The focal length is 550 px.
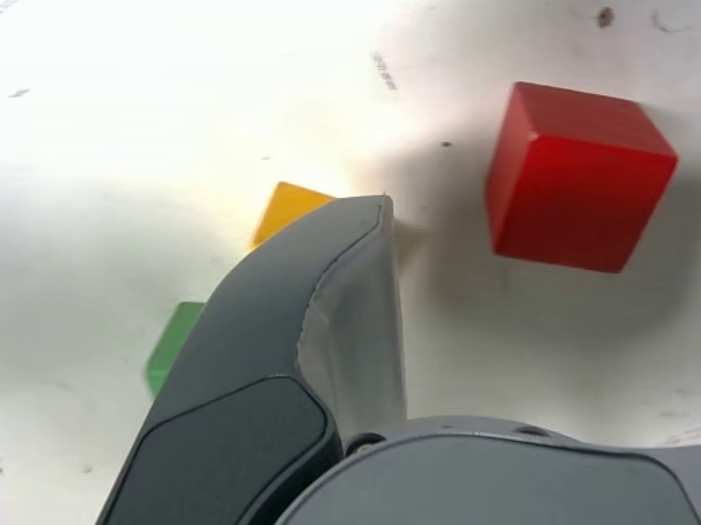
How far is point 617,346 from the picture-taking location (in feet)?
0.758

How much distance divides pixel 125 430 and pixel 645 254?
273mm

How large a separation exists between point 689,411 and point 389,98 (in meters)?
0.209

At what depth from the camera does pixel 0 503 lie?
372mm

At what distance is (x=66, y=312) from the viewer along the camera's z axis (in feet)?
0.832

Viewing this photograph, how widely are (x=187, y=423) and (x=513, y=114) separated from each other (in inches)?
5.17

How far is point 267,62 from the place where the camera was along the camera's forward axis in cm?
17.3

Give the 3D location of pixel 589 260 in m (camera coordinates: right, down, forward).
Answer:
(0.070, -0.001, 0.157)

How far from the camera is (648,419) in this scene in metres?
0.258

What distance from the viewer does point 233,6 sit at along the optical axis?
0.538 ft

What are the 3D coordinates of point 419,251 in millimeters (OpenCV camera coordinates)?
(27, -4, 212)

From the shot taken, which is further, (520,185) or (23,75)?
(23,75)

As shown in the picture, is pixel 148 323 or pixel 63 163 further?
pixel 148 323

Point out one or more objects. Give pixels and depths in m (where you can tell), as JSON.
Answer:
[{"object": "green cube", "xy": [173, 346]}, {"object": "yellow cube", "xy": [288, 208]}, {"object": "red cube", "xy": [576, 176], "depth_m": 0.141}]

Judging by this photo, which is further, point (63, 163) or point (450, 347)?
point (450, 347)

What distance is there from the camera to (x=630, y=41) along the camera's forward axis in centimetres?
15.6

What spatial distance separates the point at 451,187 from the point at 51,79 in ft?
0.456

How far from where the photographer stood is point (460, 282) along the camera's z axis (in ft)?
0.719
